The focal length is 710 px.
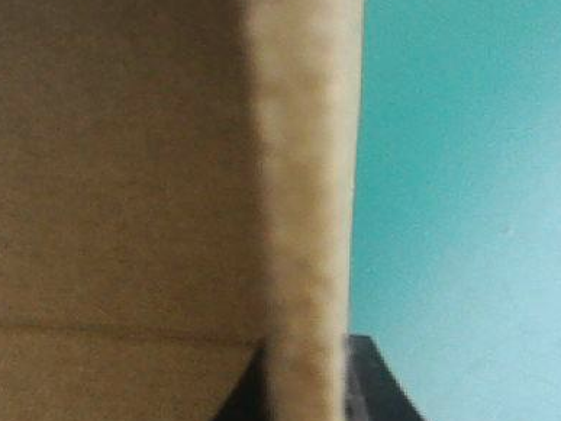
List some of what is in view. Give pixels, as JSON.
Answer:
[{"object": "board", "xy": [303, 248]}]

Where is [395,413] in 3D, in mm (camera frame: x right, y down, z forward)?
(15, 26, 92)

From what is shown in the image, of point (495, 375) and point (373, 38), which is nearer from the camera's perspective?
point (495, 375)

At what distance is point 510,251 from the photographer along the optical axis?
21.8cm

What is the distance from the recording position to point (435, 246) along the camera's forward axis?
8.69 inches

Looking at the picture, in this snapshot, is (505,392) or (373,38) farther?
(373,38)

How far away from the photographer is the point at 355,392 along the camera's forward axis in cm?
9.8

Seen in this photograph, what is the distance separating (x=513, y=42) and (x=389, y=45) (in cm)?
4.6

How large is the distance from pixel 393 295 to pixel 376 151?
53 millimetres

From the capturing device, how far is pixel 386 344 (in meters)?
0.205

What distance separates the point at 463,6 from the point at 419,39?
2.5 centimetres

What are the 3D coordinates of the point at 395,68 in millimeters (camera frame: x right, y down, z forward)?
(42, -52, 259)

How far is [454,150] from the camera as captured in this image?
23.9cm

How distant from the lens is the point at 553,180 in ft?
0.754

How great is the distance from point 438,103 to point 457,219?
47mm

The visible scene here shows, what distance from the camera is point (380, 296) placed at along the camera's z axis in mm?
213

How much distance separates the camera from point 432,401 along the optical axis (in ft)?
0.643
